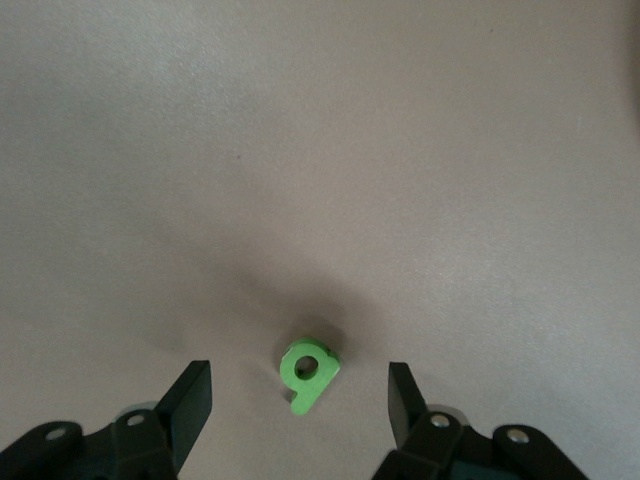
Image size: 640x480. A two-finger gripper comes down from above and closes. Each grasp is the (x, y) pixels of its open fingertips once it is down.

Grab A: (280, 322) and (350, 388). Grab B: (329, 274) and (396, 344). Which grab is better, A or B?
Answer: A

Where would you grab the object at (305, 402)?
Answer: [[260, 343], [343, 397]]

